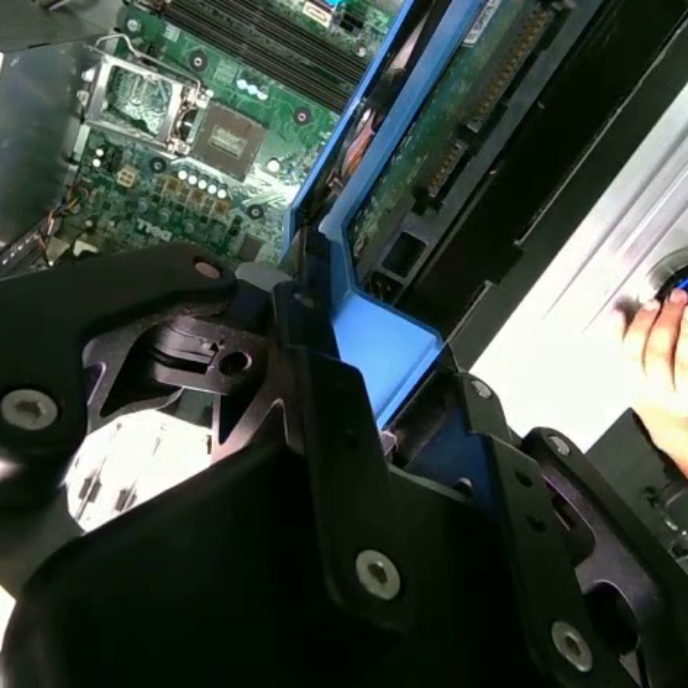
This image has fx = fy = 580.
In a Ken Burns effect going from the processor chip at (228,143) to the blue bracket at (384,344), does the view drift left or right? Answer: Right.
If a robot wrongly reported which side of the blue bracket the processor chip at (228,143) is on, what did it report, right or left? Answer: Right.
